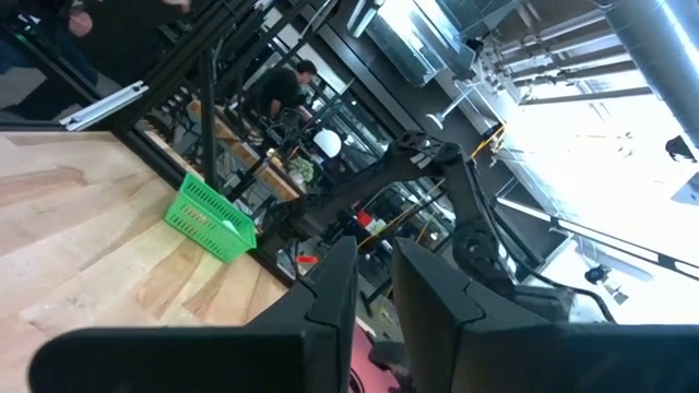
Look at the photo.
Prompt: Order the surface at (205,296) and the surface at (661,157) by distance to the camera: which is closest?
Response: The surface at (205,296).

Prompt: Judge whether the surface at (624,145) lies more than 4.4 m away from the camera. (Y/N)
Response: N.

Prompt: Need the farther of the surface at (497,114) and the surface at (660,223) from the camera.
Response: The surface at (497,114).

Prompt: distance camera the surface at (113,141)
I need it in meters.
Response: ~0.6 m.

Prompt: What's the range from the camera to the surface at (139,209)? I need it in meters.
Response: ~0.5 m.

Prompt: How distant is the surface at (661,157) from the surface at (205,296)? I need it in meters.
Response: ~3.6 m.

